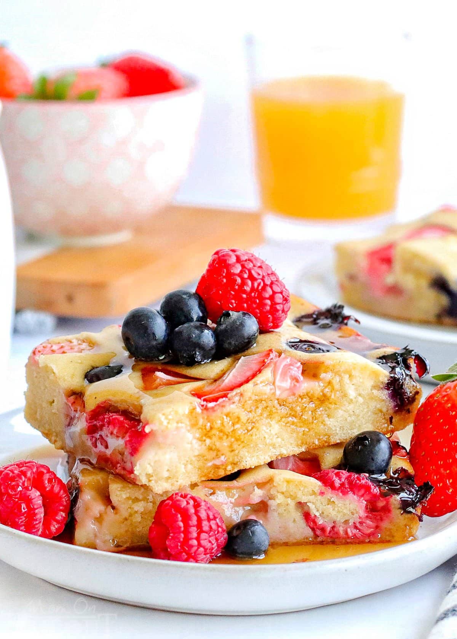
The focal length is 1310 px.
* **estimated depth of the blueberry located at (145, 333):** 13.2 inches.
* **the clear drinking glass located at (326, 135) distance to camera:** 23.8 inches.
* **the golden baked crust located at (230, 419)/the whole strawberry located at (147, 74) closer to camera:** The golden baked crust.
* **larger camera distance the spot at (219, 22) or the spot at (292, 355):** The spot at (219, 22).
